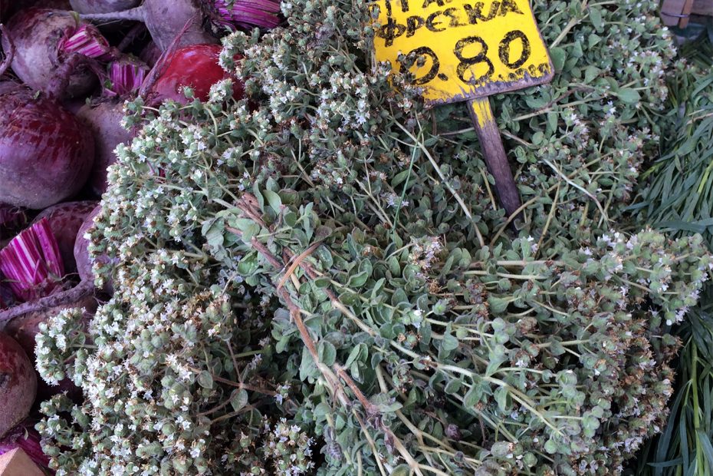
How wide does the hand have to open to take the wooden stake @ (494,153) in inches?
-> 0.7 inches
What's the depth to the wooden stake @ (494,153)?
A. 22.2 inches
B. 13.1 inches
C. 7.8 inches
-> A
